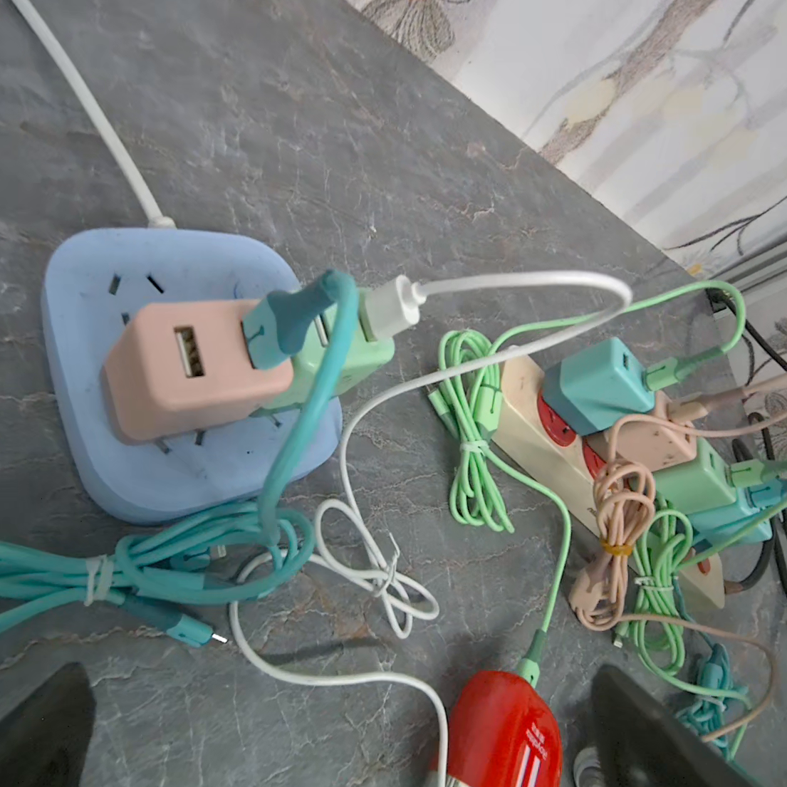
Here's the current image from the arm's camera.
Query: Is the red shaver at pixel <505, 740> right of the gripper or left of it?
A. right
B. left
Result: A
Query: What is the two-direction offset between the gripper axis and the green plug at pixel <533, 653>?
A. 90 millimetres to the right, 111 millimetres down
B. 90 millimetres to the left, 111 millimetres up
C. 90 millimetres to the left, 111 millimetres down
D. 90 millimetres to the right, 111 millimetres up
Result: A
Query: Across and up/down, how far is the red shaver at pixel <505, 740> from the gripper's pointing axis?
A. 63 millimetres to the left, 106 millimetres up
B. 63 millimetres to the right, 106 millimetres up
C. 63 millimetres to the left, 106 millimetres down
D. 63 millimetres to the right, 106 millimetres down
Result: D
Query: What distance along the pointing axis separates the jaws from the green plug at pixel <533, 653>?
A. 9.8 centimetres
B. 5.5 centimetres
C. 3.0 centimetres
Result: A
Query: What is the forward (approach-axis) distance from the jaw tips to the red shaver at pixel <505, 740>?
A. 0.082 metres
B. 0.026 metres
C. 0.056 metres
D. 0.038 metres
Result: C
